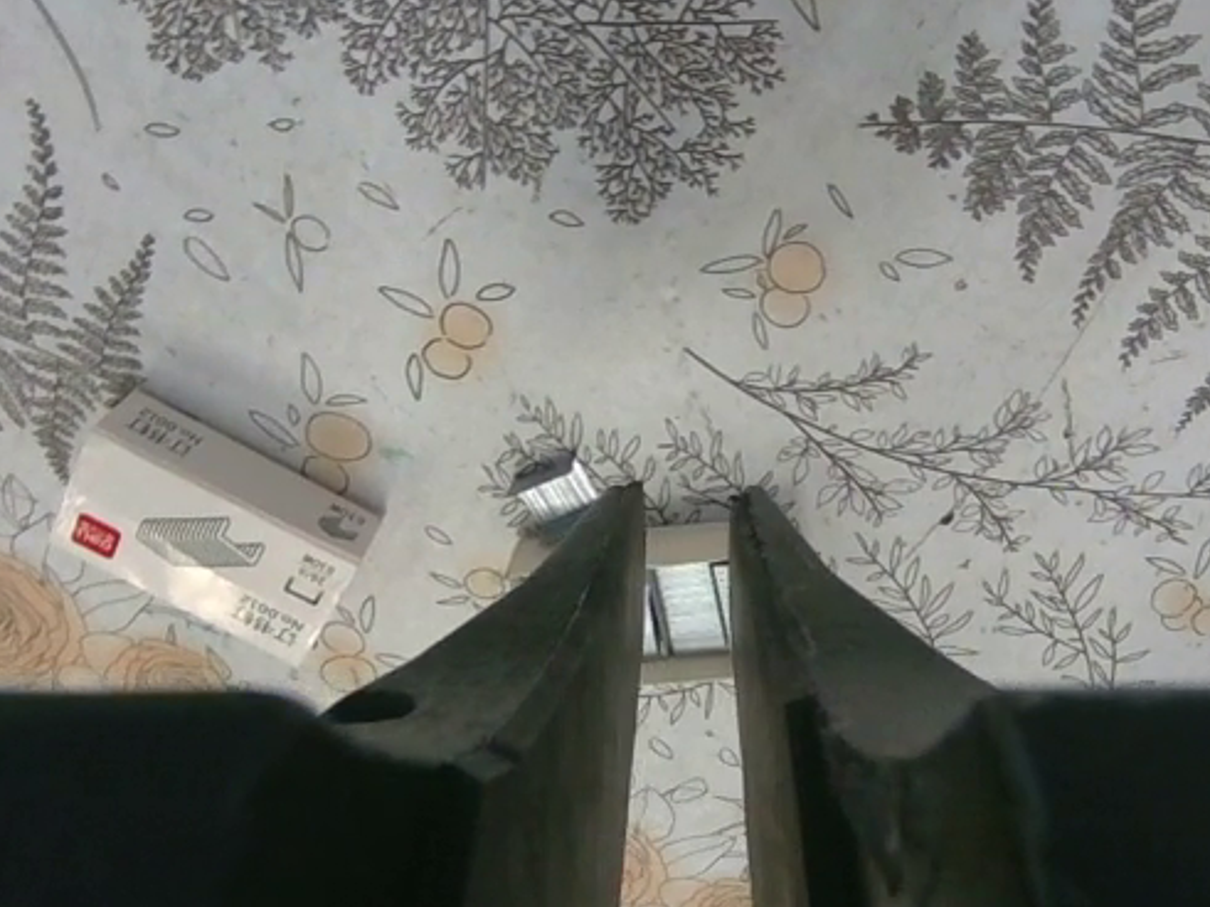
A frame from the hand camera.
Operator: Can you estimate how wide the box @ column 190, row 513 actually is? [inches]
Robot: 1.3 inches
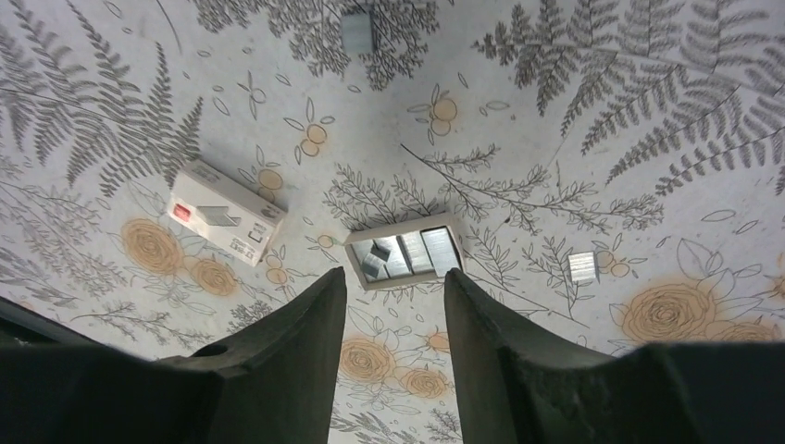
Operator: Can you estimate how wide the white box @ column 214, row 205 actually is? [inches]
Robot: 1.3 inches
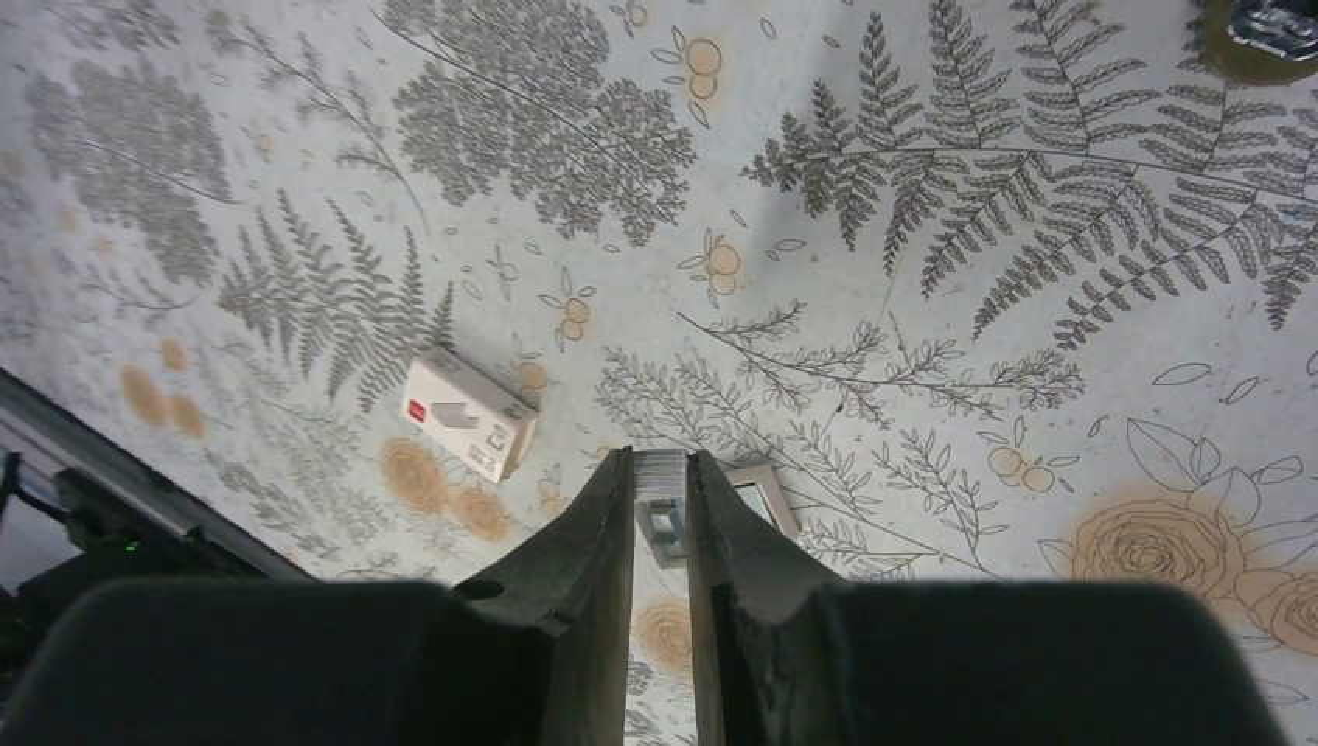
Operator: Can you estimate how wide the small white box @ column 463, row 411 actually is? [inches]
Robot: 1.3 inches
